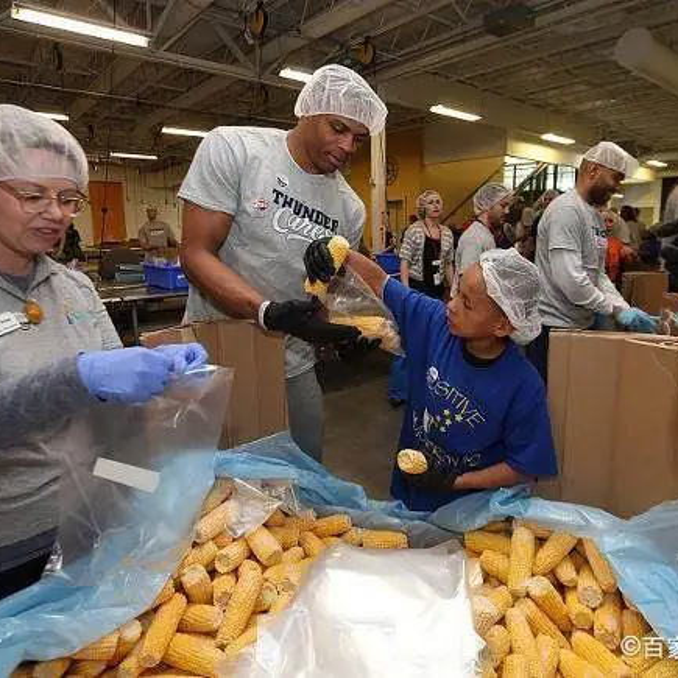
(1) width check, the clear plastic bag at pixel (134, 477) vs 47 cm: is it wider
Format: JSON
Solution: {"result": false}
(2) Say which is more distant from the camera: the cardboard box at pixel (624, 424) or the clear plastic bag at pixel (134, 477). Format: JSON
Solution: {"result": "cardboard box"}
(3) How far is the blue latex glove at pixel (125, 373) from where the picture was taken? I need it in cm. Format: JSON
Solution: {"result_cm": 90.5}
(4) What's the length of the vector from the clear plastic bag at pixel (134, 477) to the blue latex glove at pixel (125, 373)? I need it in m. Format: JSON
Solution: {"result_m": 0.236}
